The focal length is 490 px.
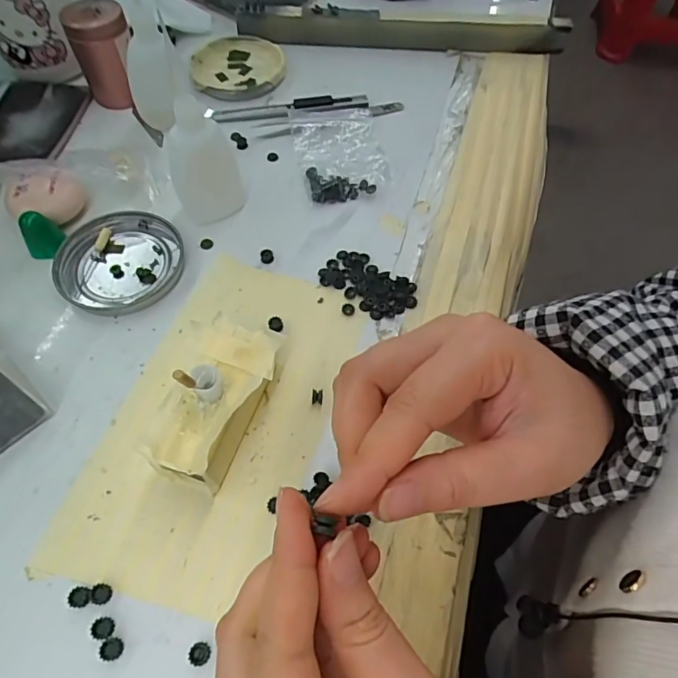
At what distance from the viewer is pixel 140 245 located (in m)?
0.328

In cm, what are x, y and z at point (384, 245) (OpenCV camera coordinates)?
(3.1, -6.4, 33.1)

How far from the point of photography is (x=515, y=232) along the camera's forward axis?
33.9 centimetres

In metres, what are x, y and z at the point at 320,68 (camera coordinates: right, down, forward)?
(-0.017, -0.253, 0.456)

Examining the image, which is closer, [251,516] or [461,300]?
[251,516]

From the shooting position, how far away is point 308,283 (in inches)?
12.40

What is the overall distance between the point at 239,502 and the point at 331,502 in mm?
112

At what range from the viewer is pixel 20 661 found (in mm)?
212

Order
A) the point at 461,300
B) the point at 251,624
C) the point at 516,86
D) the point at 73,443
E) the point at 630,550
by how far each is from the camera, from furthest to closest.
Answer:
1. the point at 516,86
2. the point at 461,300
3. the point at 73,443
4. the point at 630,550
5. the point at 251,624

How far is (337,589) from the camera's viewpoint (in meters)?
0.143

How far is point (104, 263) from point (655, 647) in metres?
0.344

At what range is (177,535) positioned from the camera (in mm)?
238

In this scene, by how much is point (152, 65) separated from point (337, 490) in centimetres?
34.4

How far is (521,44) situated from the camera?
0.441 meters

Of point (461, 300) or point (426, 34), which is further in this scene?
point (426, 34)

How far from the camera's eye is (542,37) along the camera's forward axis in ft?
1.426

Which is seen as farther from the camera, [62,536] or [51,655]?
[62,536]

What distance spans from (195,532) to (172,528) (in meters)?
0.012

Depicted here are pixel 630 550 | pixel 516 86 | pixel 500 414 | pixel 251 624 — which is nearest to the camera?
pixel 251 624

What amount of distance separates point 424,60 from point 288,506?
1.444 ft

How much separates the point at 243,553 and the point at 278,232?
206 millimetres

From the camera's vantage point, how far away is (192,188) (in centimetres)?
32.0

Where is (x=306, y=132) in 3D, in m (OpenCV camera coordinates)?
(-0.025, -0.161, 0.380)
